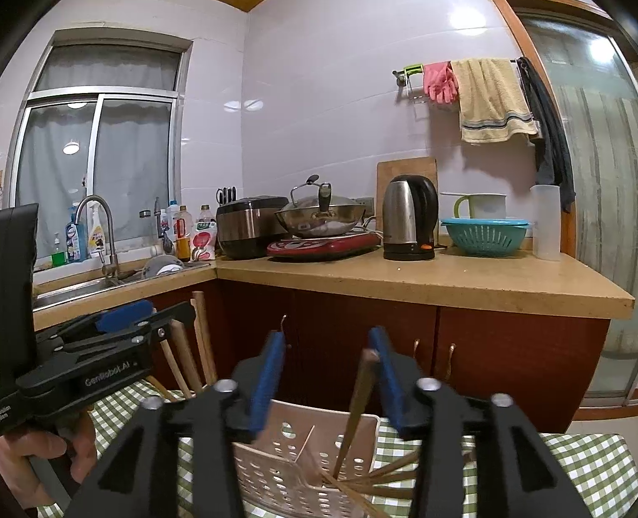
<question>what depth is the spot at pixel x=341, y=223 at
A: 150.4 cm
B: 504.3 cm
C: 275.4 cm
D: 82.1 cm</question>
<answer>D</answer>
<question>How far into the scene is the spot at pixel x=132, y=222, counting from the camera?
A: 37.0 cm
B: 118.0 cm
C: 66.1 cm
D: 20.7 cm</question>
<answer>B</answer>
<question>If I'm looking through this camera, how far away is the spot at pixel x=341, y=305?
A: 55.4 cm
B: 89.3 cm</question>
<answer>A</answer>
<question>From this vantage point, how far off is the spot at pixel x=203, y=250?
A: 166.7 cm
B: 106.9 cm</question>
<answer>B</answer>
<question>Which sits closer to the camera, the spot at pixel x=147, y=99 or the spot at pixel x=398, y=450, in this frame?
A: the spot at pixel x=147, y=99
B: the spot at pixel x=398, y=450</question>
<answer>B</answer>
